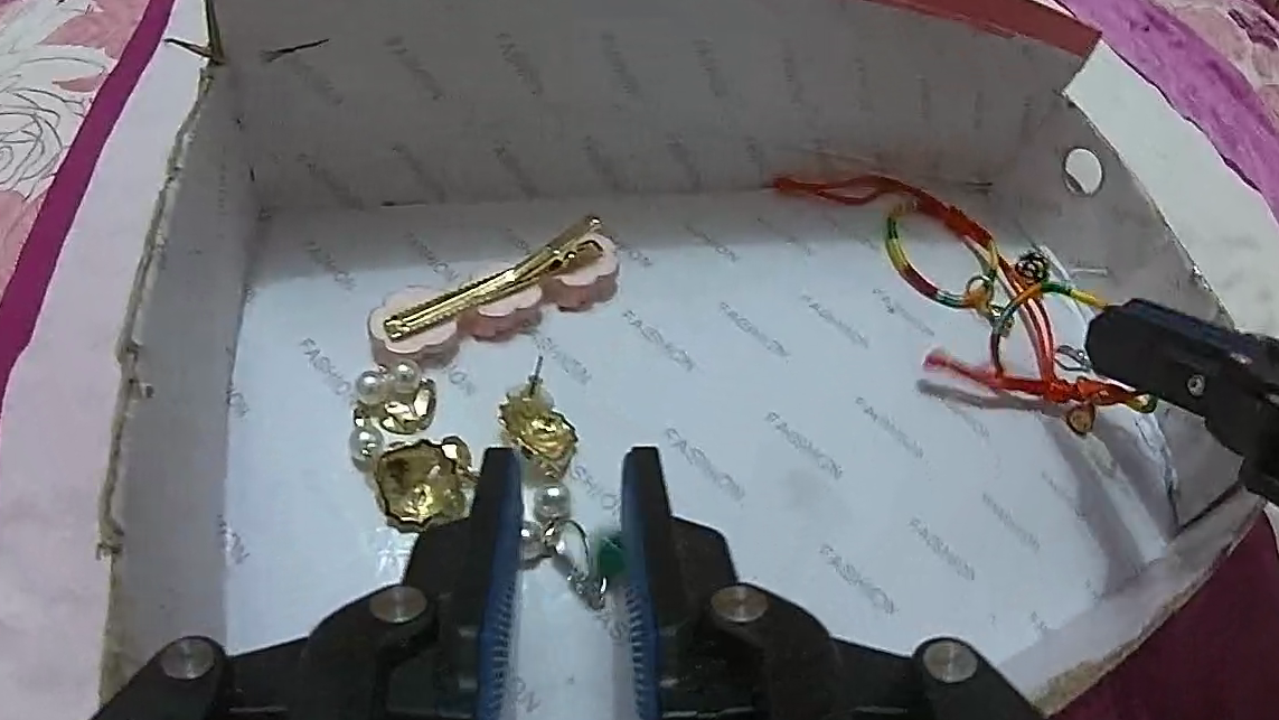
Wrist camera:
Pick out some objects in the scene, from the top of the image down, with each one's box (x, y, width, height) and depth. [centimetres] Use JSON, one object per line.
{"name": "pink hair clip", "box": [368, 216, 251, 147], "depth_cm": 16.9}
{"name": "gold pearl earring", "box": [498, 358, 81, 123], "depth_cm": 14.2}

